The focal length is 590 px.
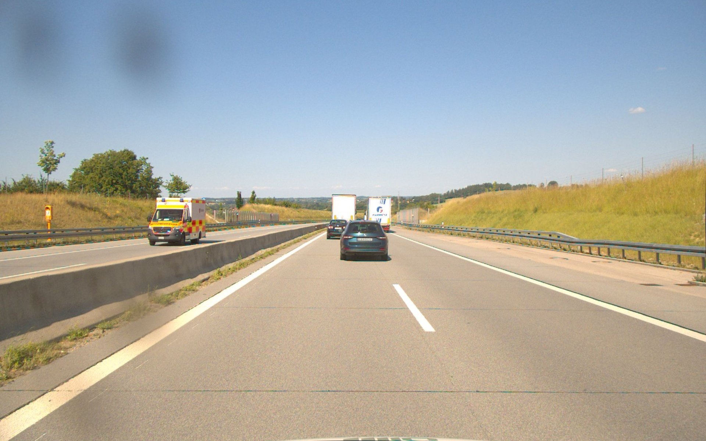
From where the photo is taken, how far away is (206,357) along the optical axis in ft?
21.5

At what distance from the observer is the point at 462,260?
74.3ft

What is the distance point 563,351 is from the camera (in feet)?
22.9

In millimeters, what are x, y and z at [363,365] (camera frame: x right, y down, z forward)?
(45, 1501, 6274)

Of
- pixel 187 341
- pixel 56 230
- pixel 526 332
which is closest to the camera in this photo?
pixel 187 341

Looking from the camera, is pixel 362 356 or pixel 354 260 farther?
pixel 354 260

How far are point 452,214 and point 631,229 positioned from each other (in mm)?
50299

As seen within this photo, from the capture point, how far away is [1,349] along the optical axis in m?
6.19

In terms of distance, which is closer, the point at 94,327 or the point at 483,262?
the point at 94,327

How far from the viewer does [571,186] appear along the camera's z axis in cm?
4560

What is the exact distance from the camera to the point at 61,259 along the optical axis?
24.0m

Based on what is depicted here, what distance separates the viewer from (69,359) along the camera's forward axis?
6360mm

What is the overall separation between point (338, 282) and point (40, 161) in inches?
1571

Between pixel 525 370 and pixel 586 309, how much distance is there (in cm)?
473

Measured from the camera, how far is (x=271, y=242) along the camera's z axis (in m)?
28.2

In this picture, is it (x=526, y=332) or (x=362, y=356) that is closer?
(x=362, y=356)

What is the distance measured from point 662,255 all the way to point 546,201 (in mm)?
22602

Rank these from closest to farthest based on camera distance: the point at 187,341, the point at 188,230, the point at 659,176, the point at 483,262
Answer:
1. the point at 187,341
2. the point at 483,262
3. the point at 659,176
4. the point at 188,230

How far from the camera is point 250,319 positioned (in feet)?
29.6

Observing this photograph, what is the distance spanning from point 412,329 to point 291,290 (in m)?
4.89

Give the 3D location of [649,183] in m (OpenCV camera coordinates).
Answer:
(15.88, -1.73, 32.44)

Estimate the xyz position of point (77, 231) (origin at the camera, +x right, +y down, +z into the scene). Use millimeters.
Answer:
(-18434, 913, 38905)

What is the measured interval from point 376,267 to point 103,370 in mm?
13389
